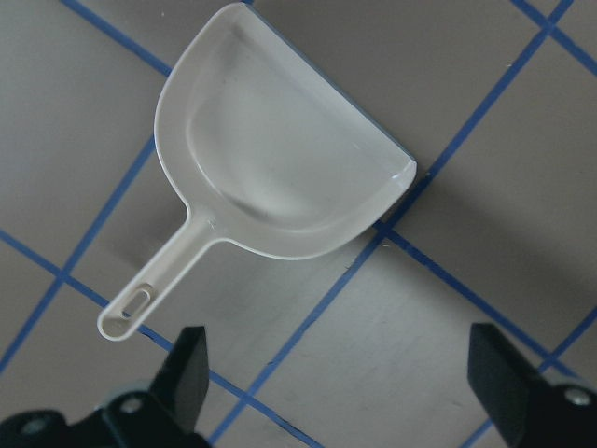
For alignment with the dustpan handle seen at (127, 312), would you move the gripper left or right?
My answer: left.
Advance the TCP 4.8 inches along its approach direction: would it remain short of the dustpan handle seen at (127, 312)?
yes
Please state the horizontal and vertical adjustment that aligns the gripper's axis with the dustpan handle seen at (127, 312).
You'd move 7.1 inches to the left and 3.6 inches down.
